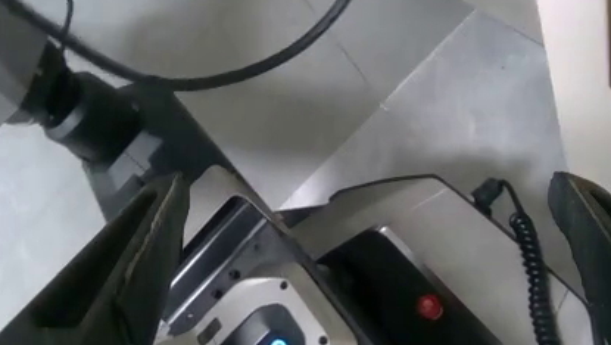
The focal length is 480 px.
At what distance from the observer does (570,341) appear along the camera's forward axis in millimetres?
646

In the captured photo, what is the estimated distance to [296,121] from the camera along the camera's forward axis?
1068 mm

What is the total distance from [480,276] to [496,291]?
0.103 ft

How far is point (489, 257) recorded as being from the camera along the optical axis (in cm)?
71.4

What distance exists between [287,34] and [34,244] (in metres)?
0.571

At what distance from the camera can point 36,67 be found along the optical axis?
0.567 m

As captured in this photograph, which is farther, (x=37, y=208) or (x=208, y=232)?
(x=37, y=208)

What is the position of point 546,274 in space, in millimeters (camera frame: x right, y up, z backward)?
(355, -150, -681)

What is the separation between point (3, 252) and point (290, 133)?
0.577 metres

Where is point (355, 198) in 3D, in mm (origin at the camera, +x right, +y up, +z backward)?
(85, -43, -805)

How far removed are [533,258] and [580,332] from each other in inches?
4.64

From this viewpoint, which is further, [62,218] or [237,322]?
[62,218]

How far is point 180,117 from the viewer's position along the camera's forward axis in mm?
692

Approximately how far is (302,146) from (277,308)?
599 millimetres

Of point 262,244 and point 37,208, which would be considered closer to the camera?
point 262,244

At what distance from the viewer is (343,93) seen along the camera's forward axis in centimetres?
105.7

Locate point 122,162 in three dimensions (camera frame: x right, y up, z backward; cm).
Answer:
(-24.8, 1.2, -68.4)

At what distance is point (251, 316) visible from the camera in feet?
1.875

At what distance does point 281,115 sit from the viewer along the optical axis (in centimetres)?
103.8

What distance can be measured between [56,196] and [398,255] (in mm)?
563

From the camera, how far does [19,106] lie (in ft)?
1.866
